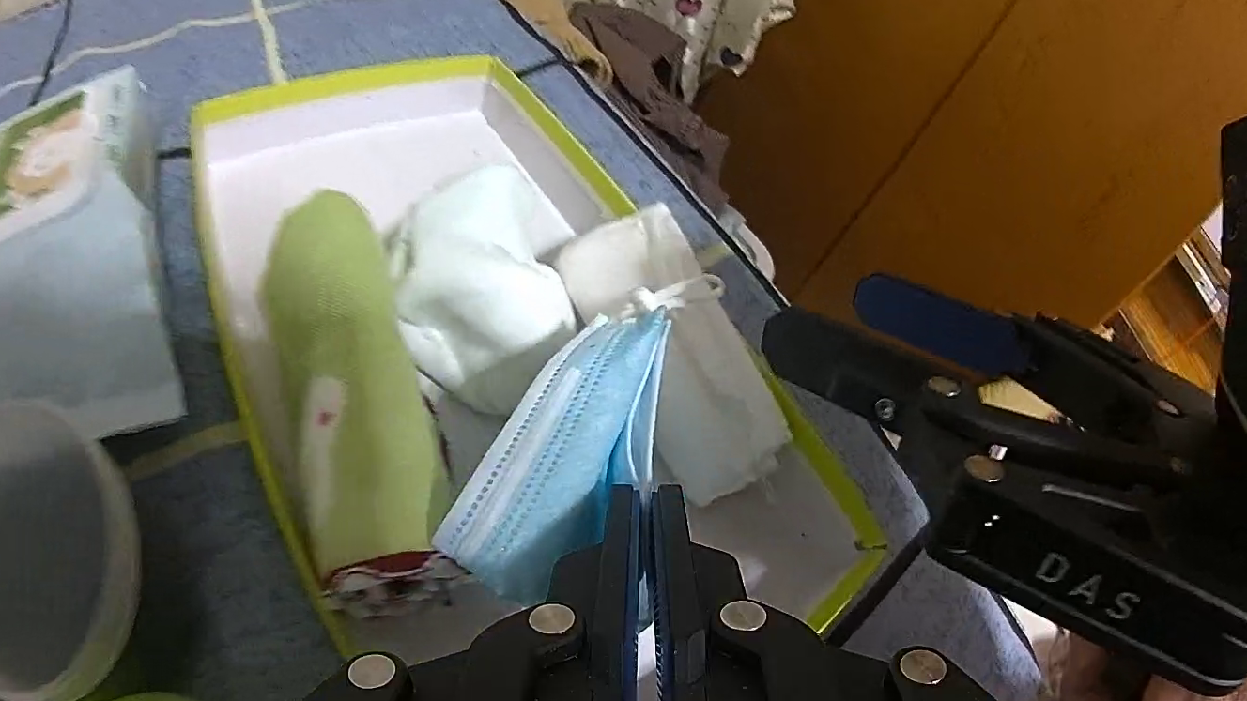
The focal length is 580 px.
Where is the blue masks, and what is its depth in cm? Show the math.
Pixel: (548, 468)
Edge pixels: (531, 386), (651, 466)
Span in the image = √((651 - 531)² + (466 - 386)²) = 144 px
True span ≈ 3.3 cm
Depth = focal length × true span / span in the image = 580 × 3.3 / 144 = 13.3 cm
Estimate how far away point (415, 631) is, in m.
0.135
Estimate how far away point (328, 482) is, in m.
0.109
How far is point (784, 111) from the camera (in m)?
0.921
